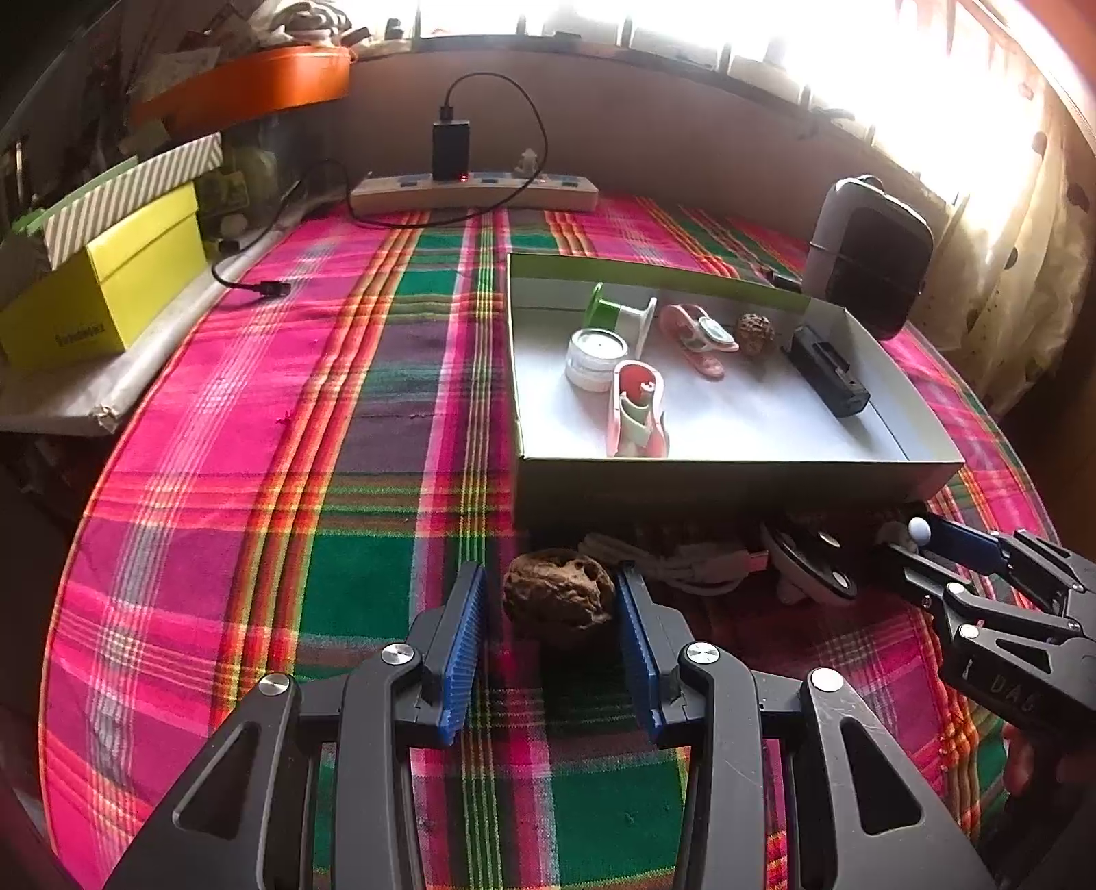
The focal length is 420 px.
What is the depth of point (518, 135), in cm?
42.6
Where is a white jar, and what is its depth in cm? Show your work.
Location: (595, 357)
Edges: (567, 348), (614, 368)
Apparent size = sqrt((614 - 567)**2 + (368 - 348)**2) = 51 px
Actual size ~ 2.3 cm
Depth = focal length * actual size / apparent size = 420 * 2.3 / 51 = 18.9 cm
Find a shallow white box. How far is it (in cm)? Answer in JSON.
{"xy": [740, 473], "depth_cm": 12.5}
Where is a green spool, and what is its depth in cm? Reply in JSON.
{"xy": [611, 311], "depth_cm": 19.1}
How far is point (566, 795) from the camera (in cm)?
8.9
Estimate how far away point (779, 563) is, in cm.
12.0
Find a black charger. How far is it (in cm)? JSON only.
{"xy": [451, 150], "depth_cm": 33.1}
